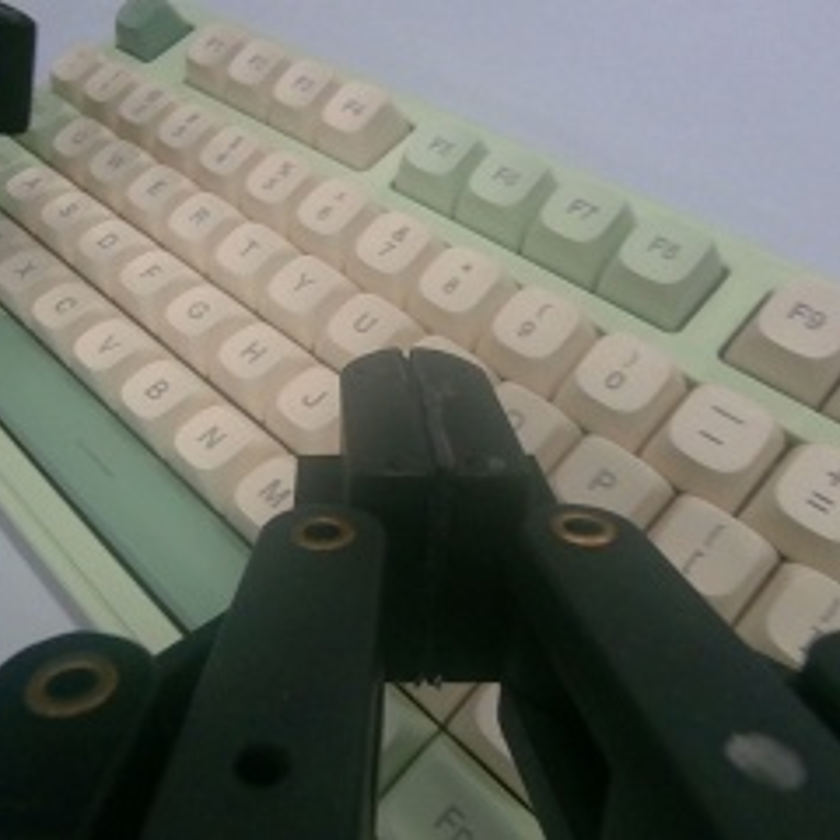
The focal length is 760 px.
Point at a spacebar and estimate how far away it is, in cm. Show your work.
Position in the image: (169, 537)
Edge pixels: (65, 494), (127, 432)
Span in pixels = sqrt((127 - 65)^2 + (494 - 432)^2) = 88 px
Real span ≈ 1.7 cm
Depth = focal length * real span / span in pixels = 760 * 1.7 / 88 = 14.7 cm
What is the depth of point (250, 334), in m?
0.159
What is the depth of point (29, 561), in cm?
17.1
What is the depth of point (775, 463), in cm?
12.5
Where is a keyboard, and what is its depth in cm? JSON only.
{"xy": [120, 281], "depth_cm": 17.5}
